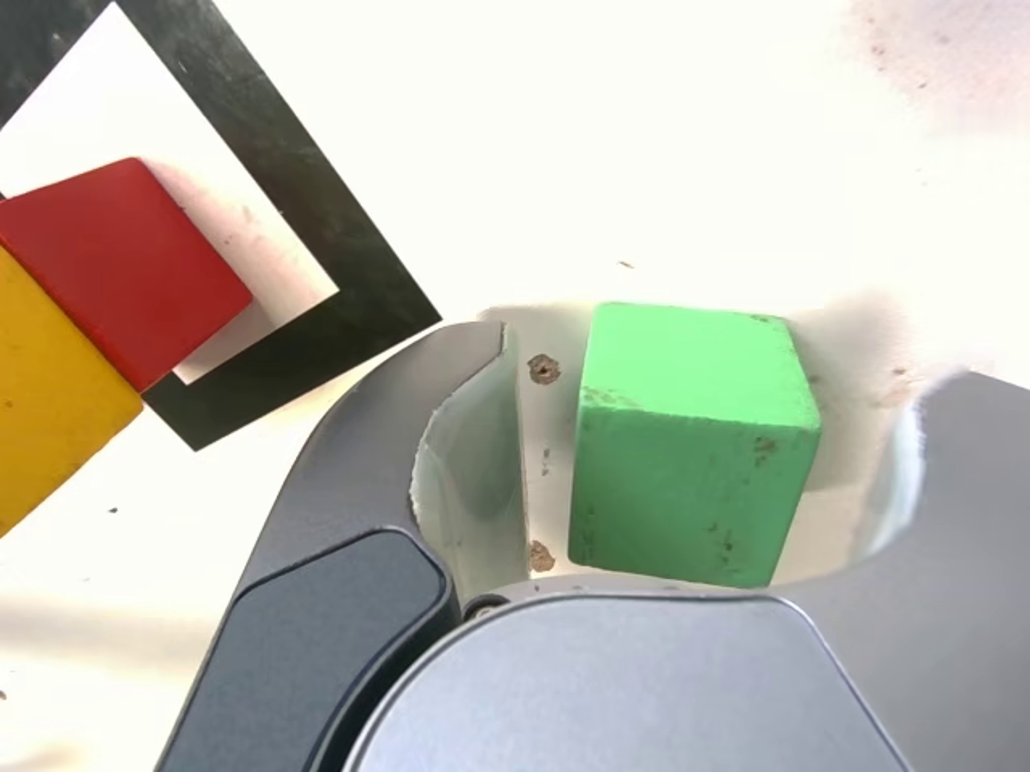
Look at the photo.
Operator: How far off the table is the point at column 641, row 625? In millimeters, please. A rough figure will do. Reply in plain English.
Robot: Relative to the table, the height of the point at column 641, row 625 is 90 millimetres.
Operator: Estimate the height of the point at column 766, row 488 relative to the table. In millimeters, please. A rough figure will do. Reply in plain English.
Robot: Relative to the table, the height of the point at column 766, row 488 is 41 millimetres.
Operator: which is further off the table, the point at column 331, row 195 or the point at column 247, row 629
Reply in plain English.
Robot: The one that's higher is the point at column 247, row 629.
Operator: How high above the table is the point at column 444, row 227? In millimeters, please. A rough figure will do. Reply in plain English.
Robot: Relative to the table, the height of the point at column 444, row 227 is 0 millimetres.
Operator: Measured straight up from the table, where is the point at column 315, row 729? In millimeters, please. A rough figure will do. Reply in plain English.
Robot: Relative to the table, the height of the point at column 315, row 729 is 101 millimetres.
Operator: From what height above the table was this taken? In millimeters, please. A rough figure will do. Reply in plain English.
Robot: The camera is 127 millimetres above the table.
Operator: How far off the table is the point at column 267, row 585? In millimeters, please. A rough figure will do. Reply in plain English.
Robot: Relative to the table, the height of the point at column 267, row 585 is 87 millimetres.
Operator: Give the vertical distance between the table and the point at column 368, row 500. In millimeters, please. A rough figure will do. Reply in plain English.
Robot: Relative to the table, the height of the point at column 368, row 500 is 74 millimetres.
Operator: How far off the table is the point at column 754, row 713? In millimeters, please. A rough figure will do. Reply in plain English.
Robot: Relative to the table, the height of the point at column 754, row 713 is 97 millimetres.
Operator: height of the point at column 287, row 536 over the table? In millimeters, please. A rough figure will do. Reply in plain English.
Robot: The point at column 287, row 536 is 81 millimetres above the table.
